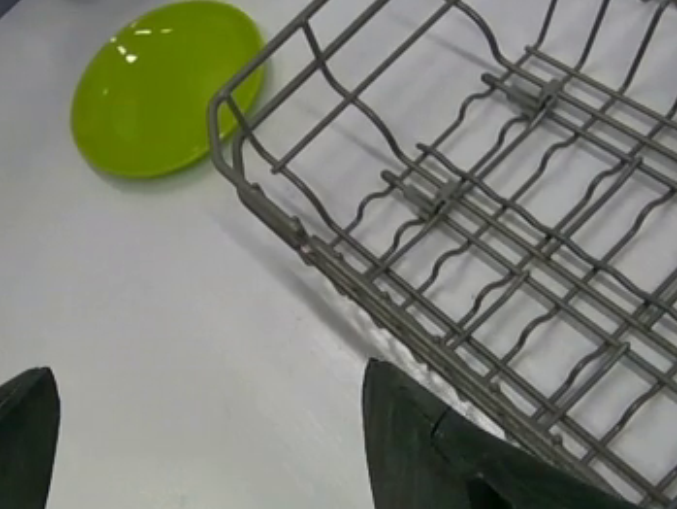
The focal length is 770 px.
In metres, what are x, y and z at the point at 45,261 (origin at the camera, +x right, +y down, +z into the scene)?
(-0.202, 0.004, 0.508)

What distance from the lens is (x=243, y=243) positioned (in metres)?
0.469

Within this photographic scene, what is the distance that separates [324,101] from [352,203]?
0.083 meters

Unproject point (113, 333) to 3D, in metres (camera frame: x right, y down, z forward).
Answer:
(-0.141, 0.049, 0.466)

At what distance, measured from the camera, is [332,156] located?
18.88 inches

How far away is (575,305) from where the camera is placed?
1.295 feet

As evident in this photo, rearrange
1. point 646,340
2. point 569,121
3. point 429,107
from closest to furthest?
point 646,340 < point 569,121 < point 429,107

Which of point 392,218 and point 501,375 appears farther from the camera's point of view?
point 392,218

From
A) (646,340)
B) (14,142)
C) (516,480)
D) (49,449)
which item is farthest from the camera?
(14,142)

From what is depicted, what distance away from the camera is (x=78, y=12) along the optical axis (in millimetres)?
620

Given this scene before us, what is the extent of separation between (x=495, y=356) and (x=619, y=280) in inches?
2.70

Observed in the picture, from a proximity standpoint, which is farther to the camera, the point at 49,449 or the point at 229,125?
the point at 229,125

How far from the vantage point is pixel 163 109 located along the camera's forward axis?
53.4 centimetres

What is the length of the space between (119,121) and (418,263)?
0.819 ft

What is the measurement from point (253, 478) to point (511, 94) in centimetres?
25.8

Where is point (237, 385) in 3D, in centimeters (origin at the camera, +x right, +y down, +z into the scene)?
(-5.7, 7.4, 42.7)

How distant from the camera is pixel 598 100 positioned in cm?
44.3

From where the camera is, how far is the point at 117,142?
0.528 metres

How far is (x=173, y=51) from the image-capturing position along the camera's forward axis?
555mm

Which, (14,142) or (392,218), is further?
(14,142)

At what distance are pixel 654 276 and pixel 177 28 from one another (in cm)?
36.5

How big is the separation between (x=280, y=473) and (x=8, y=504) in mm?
298

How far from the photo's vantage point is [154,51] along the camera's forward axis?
0.559 meters
